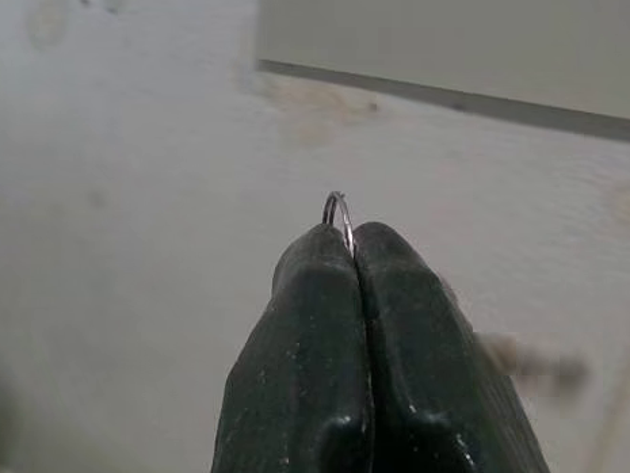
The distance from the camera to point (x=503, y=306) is 33.5 cm.
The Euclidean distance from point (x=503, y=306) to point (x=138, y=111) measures 31.8 cm.
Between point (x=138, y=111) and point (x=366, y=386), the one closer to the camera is point (x=366, y=386).
